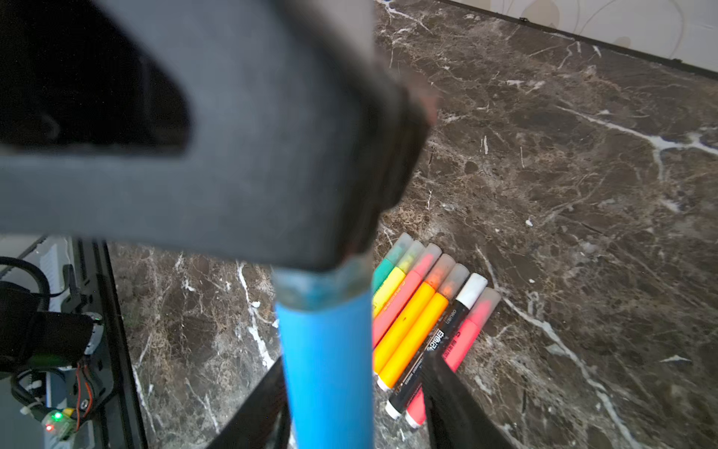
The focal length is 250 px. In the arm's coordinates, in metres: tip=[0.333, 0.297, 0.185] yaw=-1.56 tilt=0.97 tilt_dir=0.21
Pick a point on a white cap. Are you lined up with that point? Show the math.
White cap: at (475, 286)
Spot straight below the gripper: (406, 365)
Error right in the picture ≈ 0.072 m
Error up in the picture ≈ 0.064 m
Picture right, in the arm's axes = (cos(yaw), sin(yaw)) = (cos(-1.56), sin(-1.56)) = (0.011, -1.000)
Picture up, in the arm's axes = (-sin(yaw), cos(yaw)) = (1.000, 0.011)
Move = error right × picture right + error up × picture up = 0.072 × (0.011, -1.000) + 0.064 × (1.000, 0.011) = (0.065, -0.071) m
Target = tip + move = (0.333, 0.297) + (0.065, -0.071) = (0.398, 0.226) m
Length of the move = √(0.065² + (-0.071)²) = 0.096 m
Lined up (within 0.02 m)? 0.096 ≥ 0.02, so no
